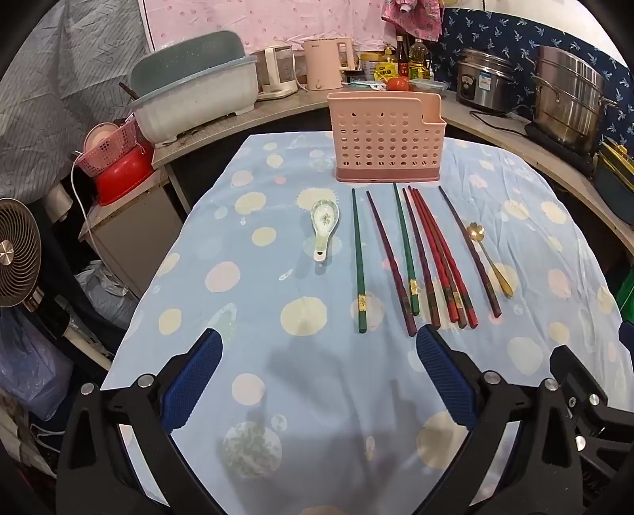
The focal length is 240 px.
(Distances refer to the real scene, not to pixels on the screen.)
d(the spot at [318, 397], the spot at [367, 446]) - 5.9 centimetres
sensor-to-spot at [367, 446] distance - 14.3 centimetres
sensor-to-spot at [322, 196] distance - 37.0 centimetres
